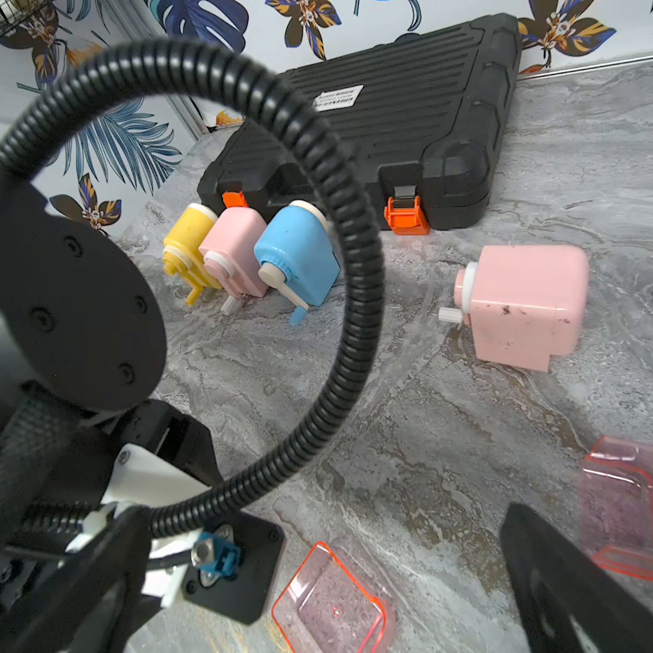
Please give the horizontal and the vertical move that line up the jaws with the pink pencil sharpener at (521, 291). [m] Right by 0.118 meters, up by 0.001 meters
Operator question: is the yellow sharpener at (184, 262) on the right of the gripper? No
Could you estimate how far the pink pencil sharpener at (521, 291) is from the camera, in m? 0.229 meters
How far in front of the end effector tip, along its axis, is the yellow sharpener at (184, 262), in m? 0.345 meters
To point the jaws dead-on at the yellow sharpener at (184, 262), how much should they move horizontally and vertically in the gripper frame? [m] Left by 0.173 meters, down by 0.046 meters
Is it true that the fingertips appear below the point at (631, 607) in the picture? No
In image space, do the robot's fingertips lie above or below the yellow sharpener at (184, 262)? Below
